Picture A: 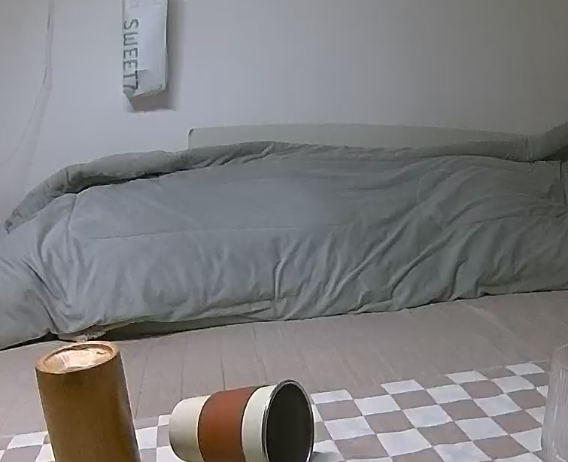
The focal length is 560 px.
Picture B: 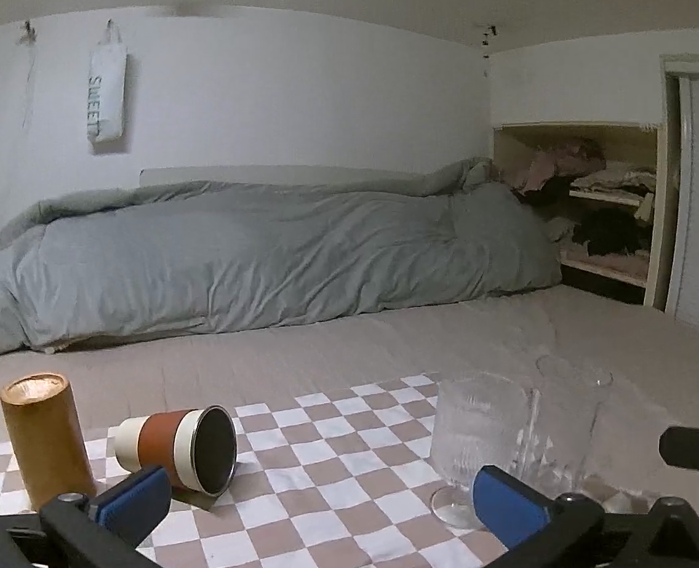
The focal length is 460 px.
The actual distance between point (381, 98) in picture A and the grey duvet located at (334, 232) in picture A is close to 55 centimetres.
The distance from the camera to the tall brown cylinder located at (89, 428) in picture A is 38 centimetres.
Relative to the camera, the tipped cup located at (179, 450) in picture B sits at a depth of 35 centimetres.
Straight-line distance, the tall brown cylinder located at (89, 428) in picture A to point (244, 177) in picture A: 100 centimetres.
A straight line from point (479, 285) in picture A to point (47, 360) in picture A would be 102 centimetres long.
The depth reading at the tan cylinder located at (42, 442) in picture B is 30 centimetres.
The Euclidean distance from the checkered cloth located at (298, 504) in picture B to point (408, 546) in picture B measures 11 centimetres.
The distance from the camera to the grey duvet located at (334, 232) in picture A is 121 centimetres.
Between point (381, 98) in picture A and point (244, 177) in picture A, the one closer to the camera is point (244, 177) in picture A.
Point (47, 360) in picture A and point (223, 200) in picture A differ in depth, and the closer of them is point (47, 360) in picture A.
